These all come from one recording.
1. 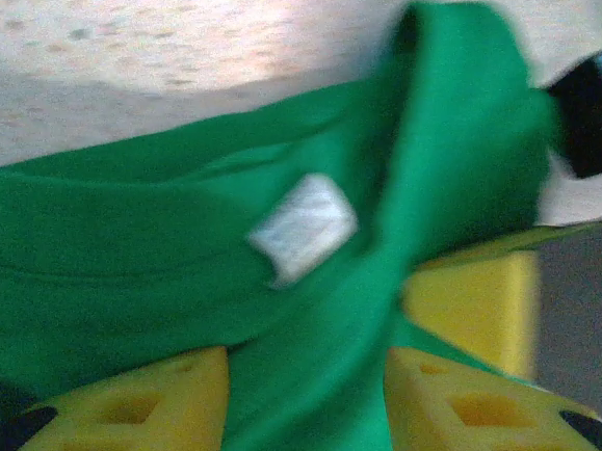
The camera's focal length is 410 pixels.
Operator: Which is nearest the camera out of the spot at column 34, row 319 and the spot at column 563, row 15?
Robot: the spot at column 34, row 319
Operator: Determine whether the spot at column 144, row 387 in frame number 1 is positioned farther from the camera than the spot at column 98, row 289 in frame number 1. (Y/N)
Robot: N
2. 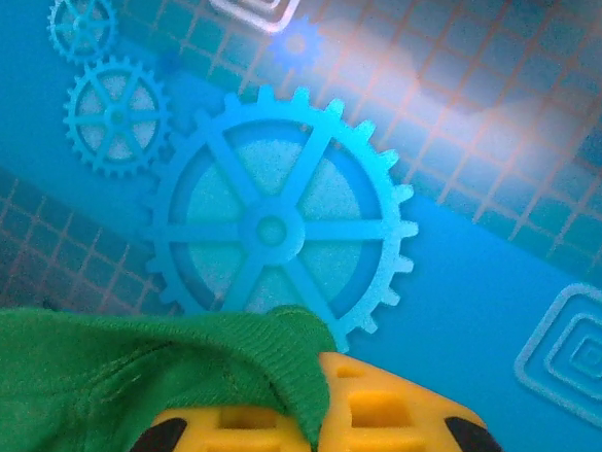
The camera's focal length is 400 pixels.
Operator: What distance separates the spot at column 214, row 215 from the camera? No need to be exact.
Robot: ~422 mm
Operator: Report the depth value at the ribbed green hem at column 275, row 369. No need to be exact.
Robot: ~69 mm
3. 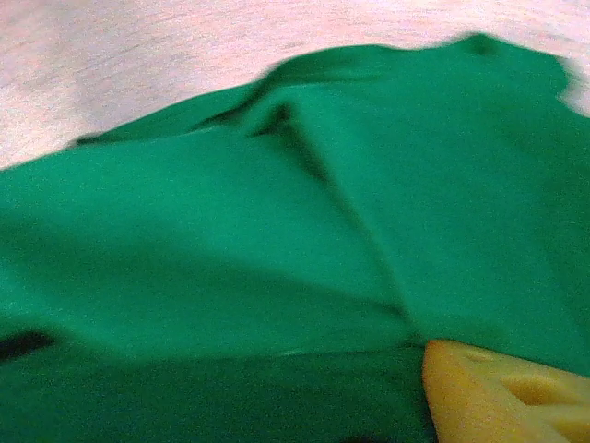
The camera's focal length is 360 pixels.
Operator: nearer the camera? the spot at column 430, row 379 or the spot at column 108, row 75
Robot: the spot at column 430, row 379
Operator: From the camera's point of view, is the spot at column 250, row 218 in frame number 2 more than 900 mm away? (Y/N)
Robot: N
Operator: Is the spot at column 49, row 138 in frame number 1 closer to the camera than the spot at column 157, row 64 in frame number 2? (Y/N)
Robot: Y
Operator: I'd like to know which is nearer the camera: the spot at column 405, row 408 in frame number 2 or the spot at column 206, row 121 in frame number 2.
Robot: the spot at column 405, row 408 in frame number 2
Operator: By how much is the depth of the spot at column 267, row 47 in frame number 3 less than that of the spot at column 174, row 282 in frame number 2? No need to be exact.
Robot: 207 mm
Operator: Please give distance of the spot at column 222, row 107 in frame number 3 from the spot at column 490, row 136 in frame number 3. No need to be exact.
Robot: ~144 mm
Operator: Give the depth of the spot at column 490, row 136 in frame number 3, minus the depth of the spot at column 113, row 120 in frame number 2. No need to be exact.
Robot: -260 mm
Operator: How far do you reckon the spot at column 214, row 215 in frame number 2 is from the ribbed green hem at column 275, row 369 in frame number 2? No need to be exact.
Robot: ~365 mm
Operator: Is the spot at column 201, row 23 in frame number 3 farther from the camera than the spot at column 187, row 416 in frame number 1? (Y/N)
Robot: Y
